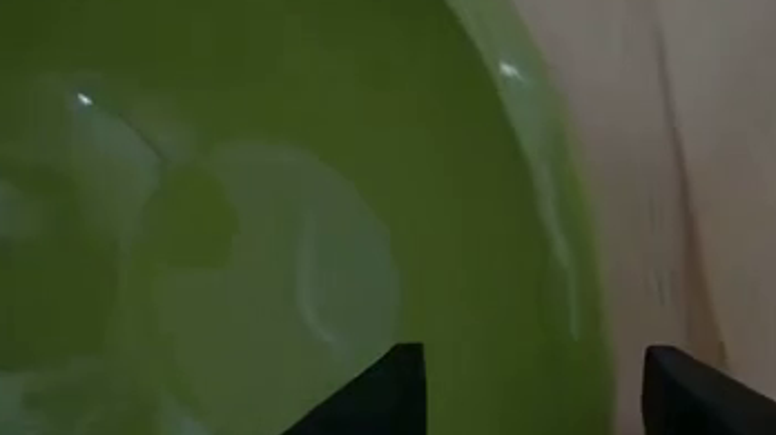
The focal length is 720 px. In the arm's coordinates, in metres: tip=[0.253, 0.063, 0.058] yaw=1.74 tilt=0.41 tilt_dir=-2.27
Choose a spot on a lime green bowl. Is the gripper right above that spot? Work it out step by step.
Lime green bowl: pixel (161, 161)
Spot straight below the gripper: (590, 307)
Offset right in the image ≈ -0.104 m
Offset up in the image ≈ 0.036 m
Image right, in the arm's axes = (cos(yaw), sin(yaw)) = (cos(1.74), sin(1.74)) = (-0.168, 0.986)
Image up, in the arm's axes = (-sin(yaw), cos(yaw)) = (-0.986, -0.168)
Move = offset right * image right + offset up * image up = -0.104 * (-0.168, 0.986) + 0.036 * (-0.986, -0.168) = (-0.018, -0.109) m
Target = tip + move = (0.253, 0.063) + (-0.018, -0.109) = (0.235, -0.046) m
Distance to move = sqrt((-0.018)^2 + (-0.109)^2) = 0.110 m
Lined up (within 0.02 m)? 0.110 >= 0.02, so no
